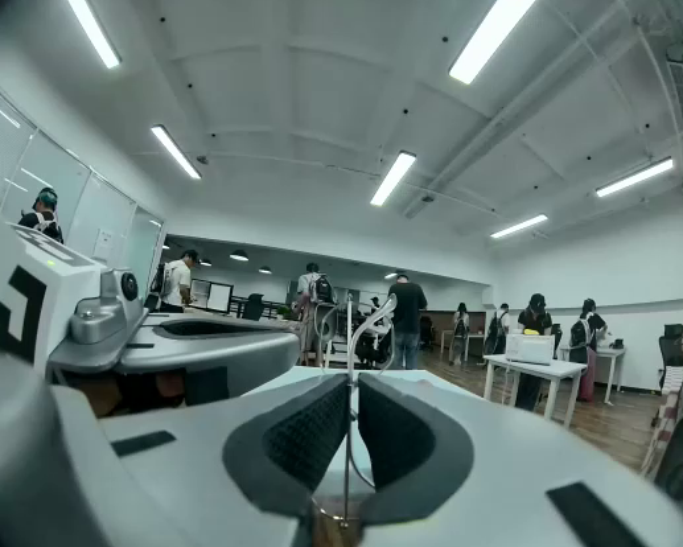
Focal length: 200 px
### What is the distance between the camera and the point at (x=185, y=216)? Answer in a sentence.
It's roughly 3.51 meters from the lens.

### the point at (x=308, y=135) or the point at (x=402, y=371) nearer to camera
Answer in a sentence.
The point at (x=402, y=371) is nearer.

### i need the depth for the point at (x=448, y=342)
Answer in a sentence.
It's roughly 5.27 meters from the lens.

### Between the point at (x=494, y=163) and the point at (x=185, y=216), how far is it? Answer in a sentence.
It's about 5.64 meters.

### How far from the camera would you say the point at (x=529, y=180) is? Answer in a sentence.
It's about 2.24 meters away.

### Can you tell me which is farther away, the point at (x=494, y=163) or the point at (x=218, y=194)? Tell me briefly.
The point at (x=218, y=194), I'd say.

